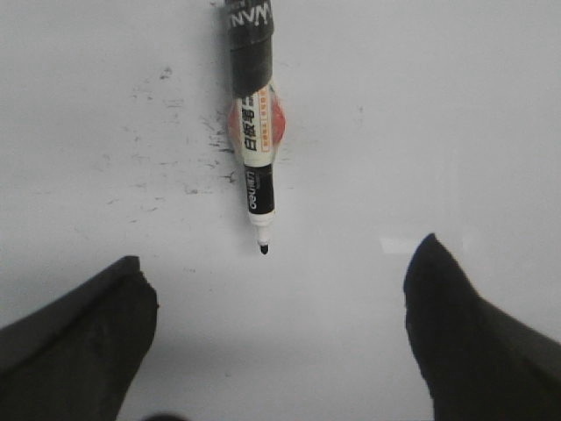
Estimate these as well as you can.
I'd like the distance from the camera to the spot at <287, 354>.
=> Approx. 31.4 cm
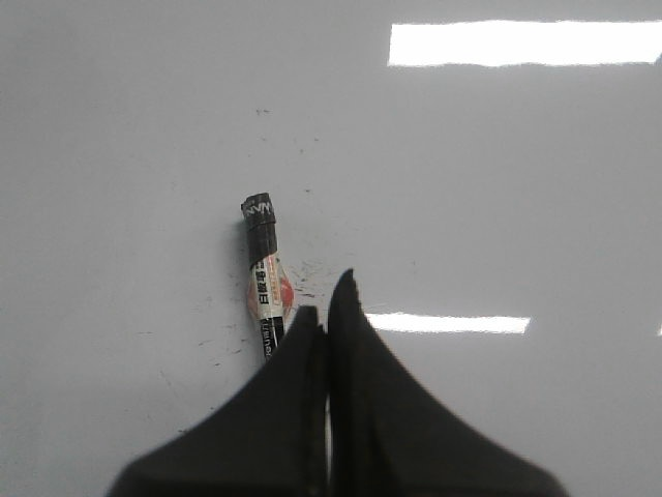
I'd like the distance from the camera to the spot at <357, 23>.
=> Approx. 38.6 cm
